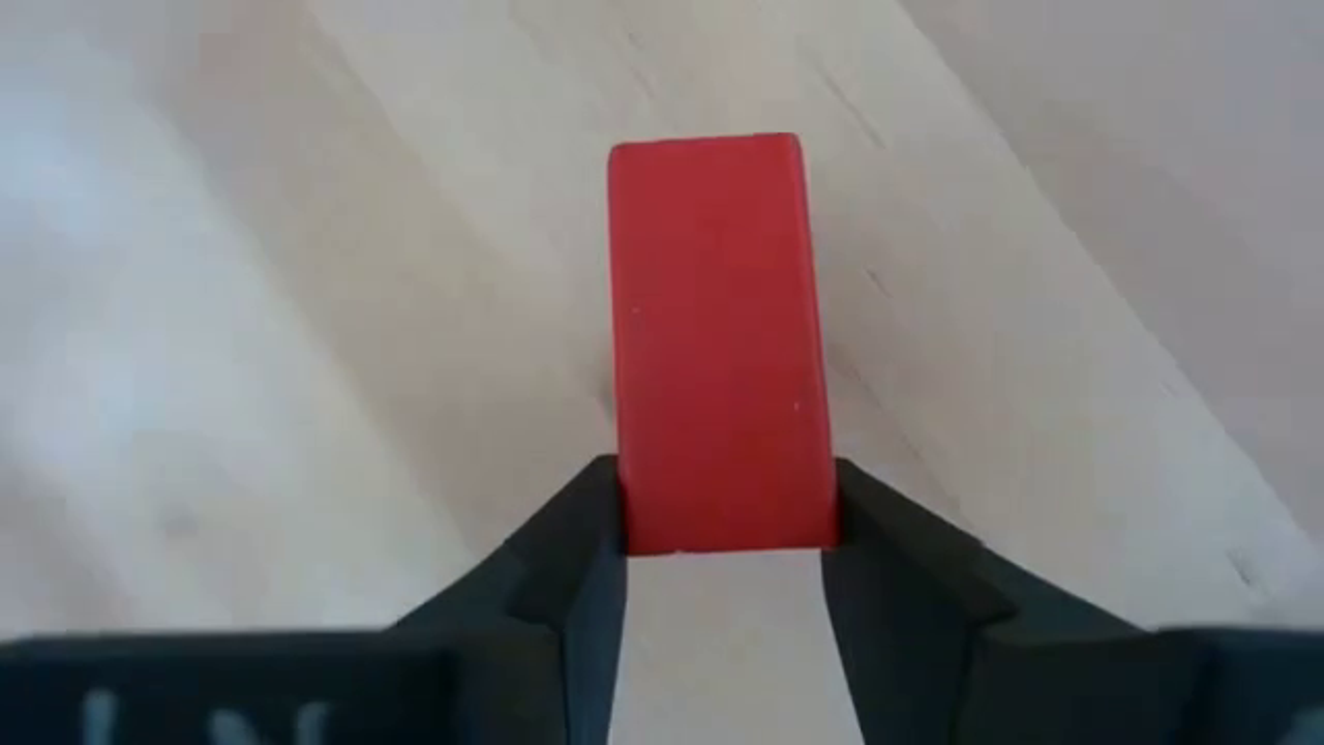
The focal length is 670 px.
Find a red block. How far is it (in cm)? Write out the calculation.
Pixel: (729, 477)
Edge pixels: (705, 138), (732, 549)
Apparent size = √((732 - 705)² + (549 - 138)²) = 412 px
Physical size ≈ 5.6 cm
Distance from the camera = focal length · physical size / apparent size = 670 · 5.6 / 412 = 9.1 cm
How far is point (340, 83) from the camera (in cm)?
14.6
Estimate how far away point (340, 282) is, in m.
0.152
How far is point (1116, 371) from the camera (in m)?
0.127
